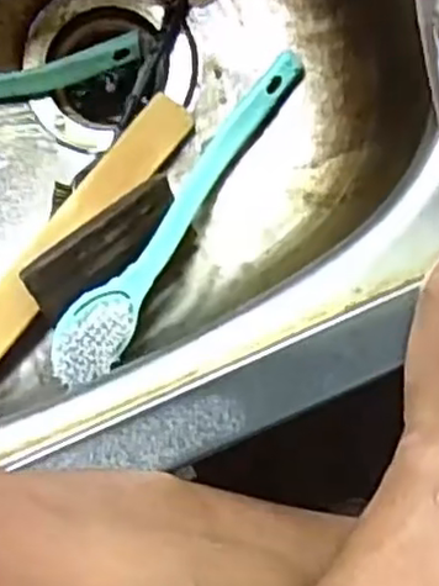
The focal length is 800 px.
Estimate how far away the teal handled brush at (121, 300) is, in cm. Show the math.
Edges: (284, 52), (70, 386)
Real size parallel to the image plane ≈ 23.3 cm
Apparent size = √((284 − 70)² + (386 − 52)²) = 397 px
Depth = focal length × real size ÷ apparent size = 800 × 23.3 ÷ 397 = 47.0 cm
